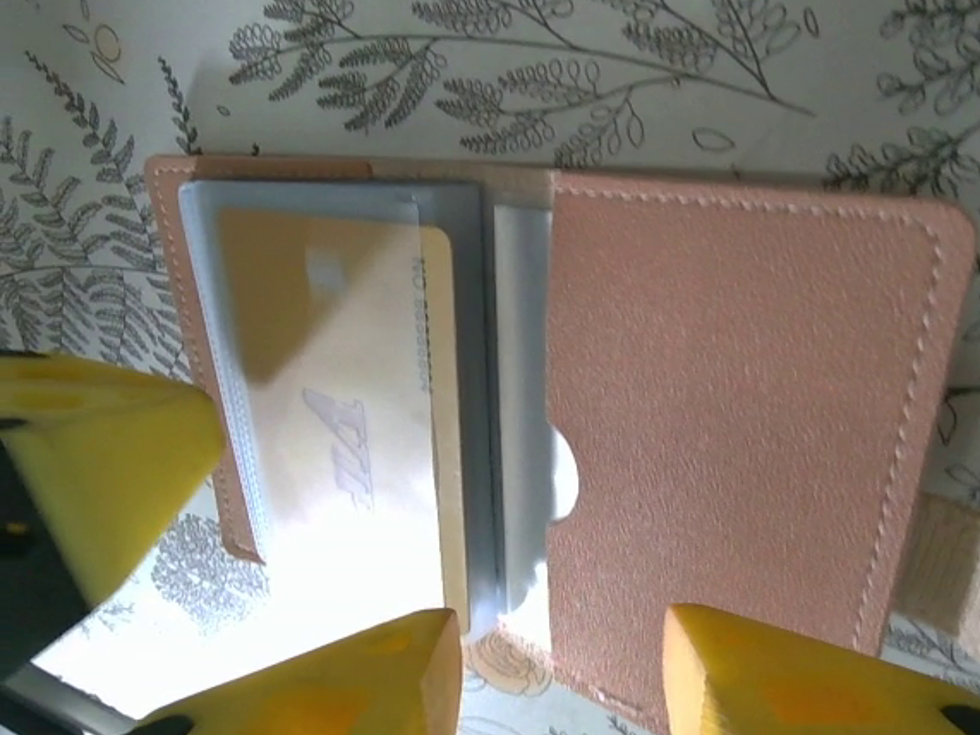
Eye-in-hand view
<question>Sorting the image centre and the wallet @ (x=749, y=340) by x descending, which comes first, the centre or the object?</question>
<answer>The object</answer>
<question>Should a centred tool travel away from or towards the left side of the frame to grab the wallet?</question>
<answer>Away from</answer>
